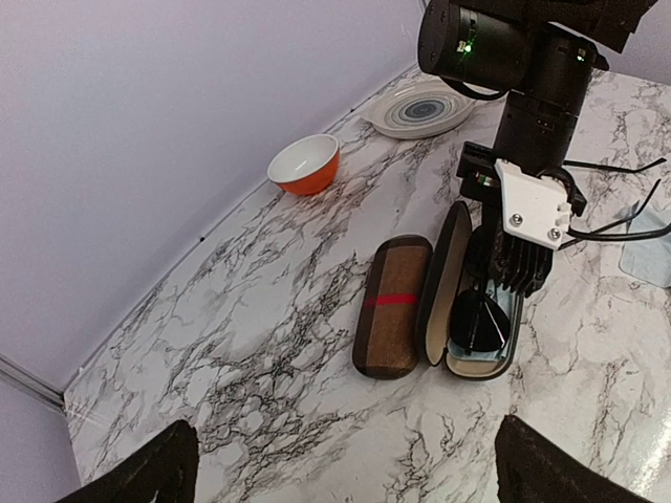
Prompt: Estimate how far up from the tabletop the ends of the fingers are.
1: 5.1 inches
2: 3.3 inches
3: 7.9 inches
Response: 3

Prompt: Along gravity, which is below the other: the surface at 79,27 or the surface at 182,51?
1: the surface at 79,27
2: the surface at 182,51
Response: 2

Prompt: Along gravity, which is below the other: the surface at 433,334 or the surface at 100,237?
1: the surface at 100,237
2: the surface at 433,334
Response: 2

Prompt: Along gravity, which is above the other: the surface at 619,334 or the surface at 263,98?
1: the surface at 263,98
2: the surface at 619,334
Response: 1

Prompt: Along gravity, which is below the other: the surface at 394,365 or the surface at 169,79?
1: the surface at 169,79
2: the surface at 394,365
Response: 2

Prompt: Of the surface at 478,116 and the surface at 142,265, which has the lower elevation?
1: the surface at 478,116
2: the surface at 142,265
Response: 1

